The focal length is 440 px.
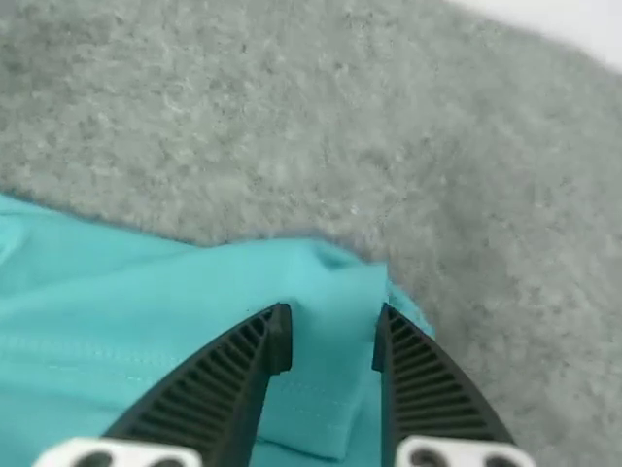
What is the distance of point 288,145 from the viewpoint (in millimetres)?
166

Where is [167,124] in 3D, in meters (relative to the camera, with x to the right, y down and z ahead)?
(-0.055, -0.040, 0.158)

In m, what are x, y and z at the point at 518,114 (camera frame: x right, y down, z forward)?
(0.086, -0.052, 0.191)

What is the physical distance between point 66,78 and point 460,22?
6.41 inches

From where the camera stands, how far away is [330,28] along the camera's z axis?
183mm

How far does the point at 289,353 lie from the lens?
0.125 m

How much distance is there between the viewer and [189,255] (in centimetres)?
13.7

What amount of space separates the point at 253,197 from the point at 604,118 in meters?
0.164

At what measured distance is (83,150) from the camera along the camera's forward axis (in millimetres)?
150

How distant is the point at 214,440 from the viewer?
0.261 ft

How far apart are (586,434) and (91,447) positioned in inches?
6.59

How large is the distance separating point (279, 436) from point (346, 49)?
0.147m

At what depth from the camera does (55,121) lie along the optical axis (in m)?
0.151

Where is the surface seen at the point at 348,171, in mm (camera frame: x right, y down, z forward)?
(11, -24, 168)

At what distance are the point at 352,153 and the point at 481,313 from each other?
78 mm

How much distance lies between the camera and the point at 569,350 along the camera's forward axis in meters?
0.168

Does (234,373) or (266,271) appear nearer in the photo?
(234,373)

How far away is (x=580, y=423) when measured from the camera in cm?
16.2

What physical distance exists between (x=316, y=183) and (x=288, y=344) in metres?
0.065

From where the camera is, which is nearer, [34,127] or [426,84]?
[34,127]

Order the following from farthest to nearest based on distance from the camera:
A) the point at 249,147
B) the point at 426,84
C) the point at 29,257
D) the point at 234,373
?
the point at 426,84
the point at 249,147
the point at 29,257
the point at 234,373

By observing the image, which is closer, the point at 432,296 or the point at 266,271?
the point at 266,271

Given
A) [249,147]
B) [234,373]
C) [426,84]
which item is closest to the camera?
[234,373]
